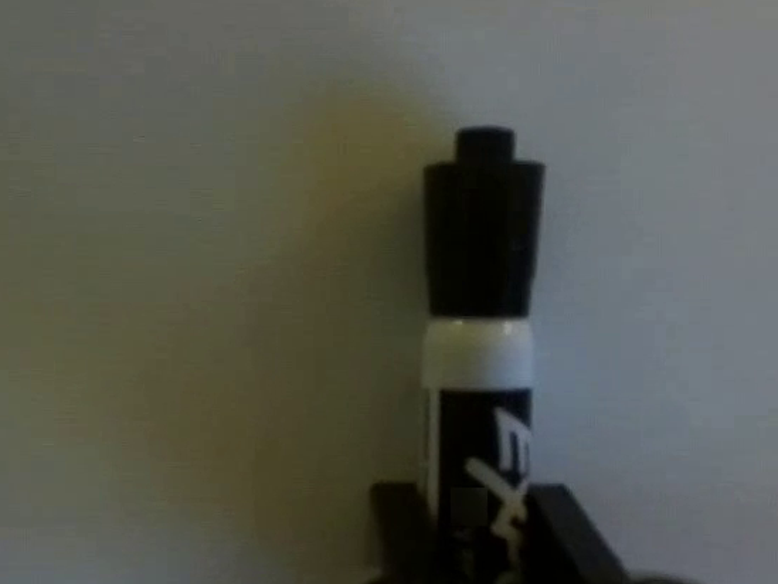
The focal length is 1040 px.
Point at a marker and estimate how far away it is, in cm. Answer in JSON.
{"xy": [485, 186], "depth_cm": 15.0}
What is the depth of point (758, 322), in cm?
17.1
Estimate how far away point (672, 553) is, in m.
0.18
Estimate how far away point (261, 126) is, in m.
0.16
